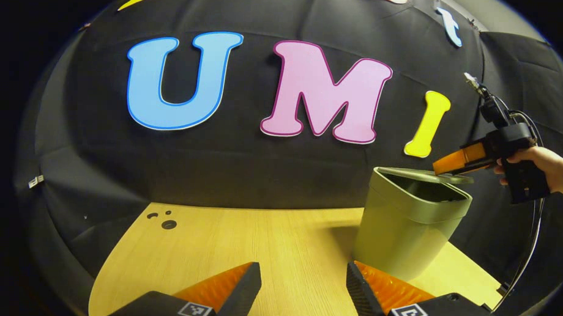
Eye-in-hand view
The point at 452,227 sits 10.9 inches from the camera.
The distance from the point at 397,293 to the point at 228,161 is 20.5 inches.
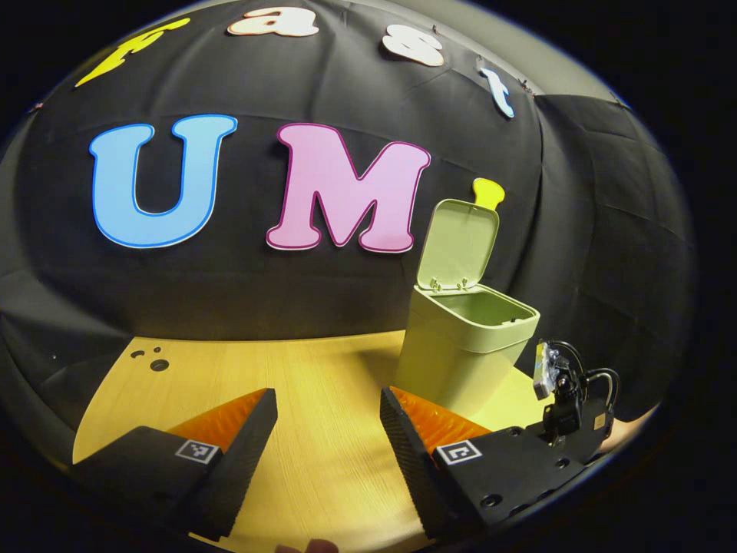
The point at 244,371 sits 18.8 inches from the camera.
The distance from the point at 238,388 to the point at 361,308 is 15.1 inches.
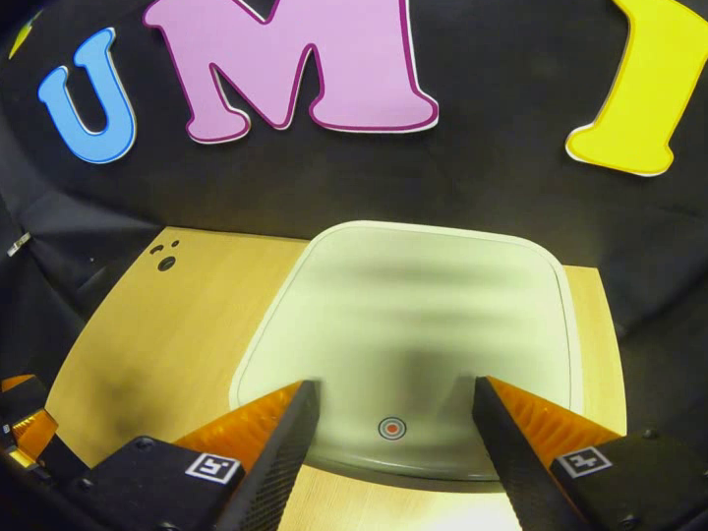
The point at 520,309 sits 7.1 inches from the camera.
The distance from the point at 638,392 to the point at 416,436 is 25.9 inches.
